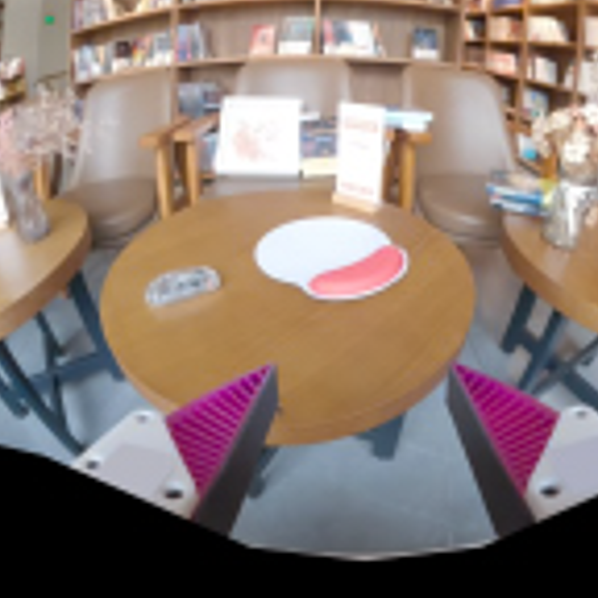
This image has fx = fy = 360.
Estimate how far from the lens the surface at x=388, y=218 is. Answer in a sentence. The depth is 71 centimetres.
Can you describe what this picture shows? A gripper with magenta ridged fingers faces a round wooden table holding a few items, with chairs, side tables with flowers and full bookshelves around it.
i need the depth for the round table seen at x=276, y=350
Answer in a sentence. The camera is 44 centimetres from the round table seen at x=276, y=350.
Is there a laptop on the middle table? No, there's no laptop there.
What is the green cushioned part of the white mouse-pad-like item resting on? The cushioned part is pinkish red, not green, and the item is resting on a wooden table.
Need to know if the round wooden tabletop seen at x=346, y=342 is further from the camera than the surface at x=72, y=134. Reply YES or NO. NO
